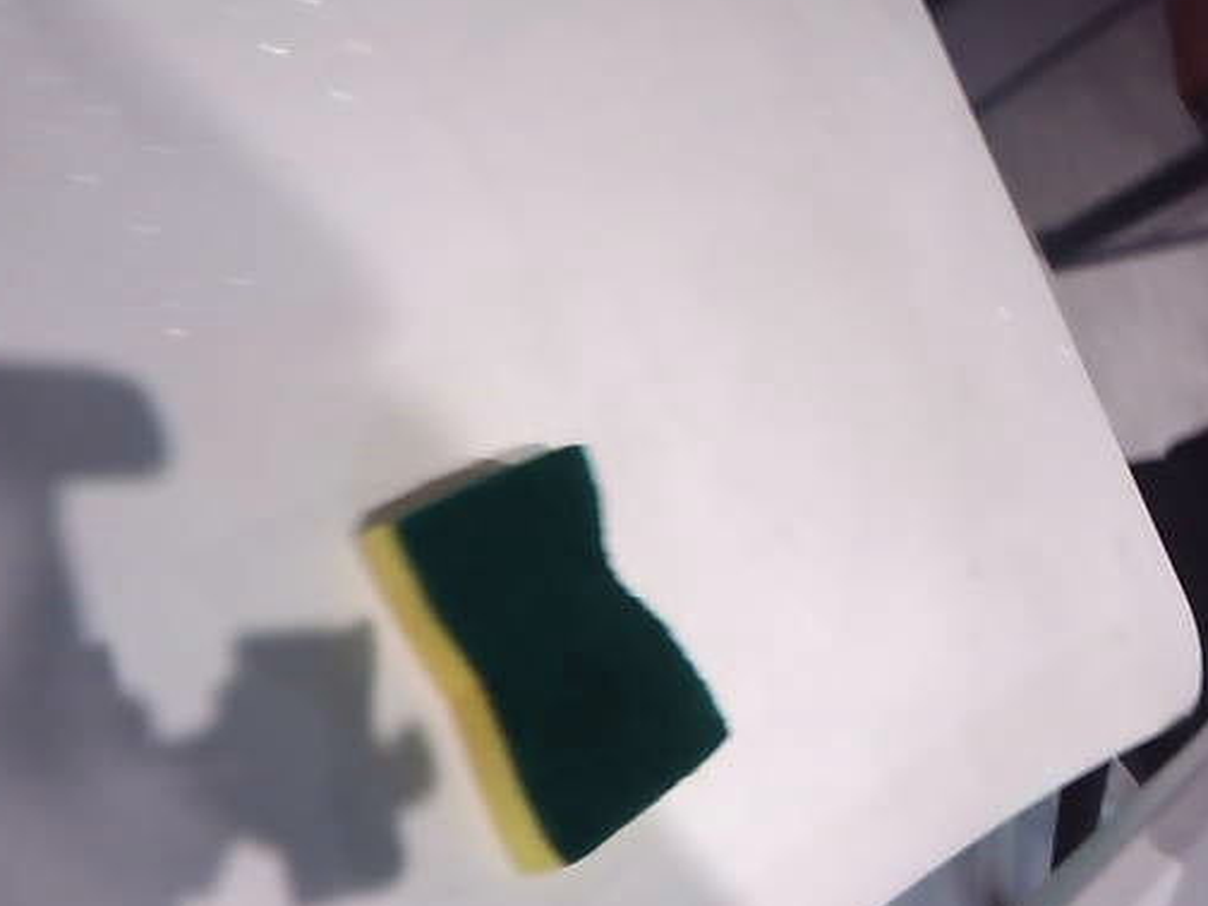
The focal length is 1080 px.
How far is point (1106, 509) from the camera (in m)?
0.53
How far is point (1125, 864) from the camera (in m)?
0.40
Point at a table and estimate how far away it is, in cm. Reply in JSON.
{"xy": [861, 322], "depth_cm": 45.7}
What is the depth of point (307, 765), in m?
0.27
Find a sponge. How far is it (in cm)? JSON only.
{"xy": [545, 653], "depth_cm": 29.8}
